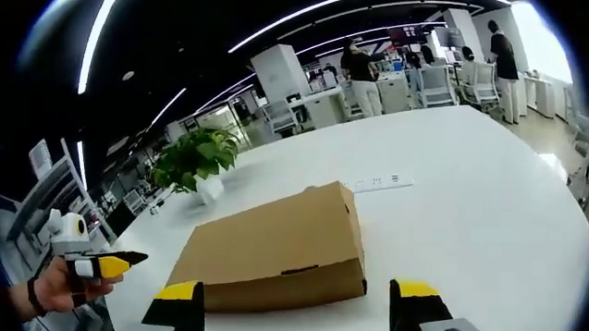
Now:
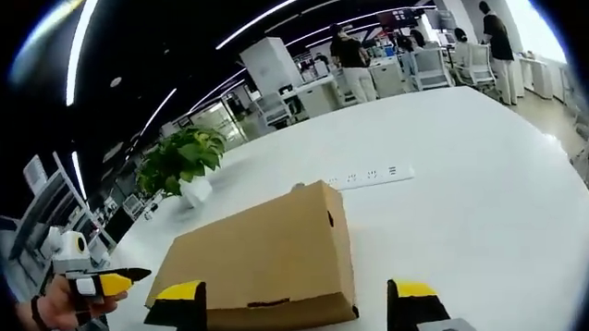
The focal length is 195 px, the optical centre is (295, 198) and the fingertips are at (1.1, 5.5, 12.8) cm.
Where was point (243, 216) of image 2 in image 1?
[261, 210]
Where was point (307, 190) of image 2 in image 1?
[321, 189]
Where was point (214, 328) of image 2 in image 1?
[226, 309]
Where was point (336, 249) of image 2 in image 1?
[352, 232]
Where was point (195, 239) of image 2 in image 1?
[215, 228]
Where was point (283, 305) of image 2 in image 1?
[303, 273]
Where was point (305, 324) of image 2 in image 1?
[315, 301]
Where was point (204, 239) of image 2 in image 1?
[224, 229]
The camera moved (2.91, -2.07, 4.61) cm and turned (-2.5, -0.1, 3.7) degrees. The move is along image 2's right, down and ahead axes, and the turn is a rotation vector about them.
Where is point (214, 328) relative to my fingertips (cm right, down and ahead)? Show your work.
In image 1: (226, 309)
Lens distortion: too large to triangulate
Depth ≈ 21.1 cm
Right of the camera ≈ -11.5 cm
Down from the camera ≈ 18.3 cm
From the fingertips = (right, down, depth) − fingertips = (-11.5, 18.3, 21.1) − (1.1, 5.5, 12.8) = (-12.6, 12.8, 8.3) cm
Between the fingers? no
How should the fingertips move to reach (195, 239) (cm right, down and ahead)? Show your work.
In image 1: (215, 228)
Lens distortion: too large to triangulate
Depth ≈ 27.8 cm
Right of the camera ≈ -16.0 cm
Down from the camera ≈ 6.5 cm
From the fingertips = (right, down, depth) − fingertips = (-16.0, 6.5, 27.8) − (1.1, 5.5, 12.8) = (-17.1, 1.0, 15.0) cm
Between the fingers? no
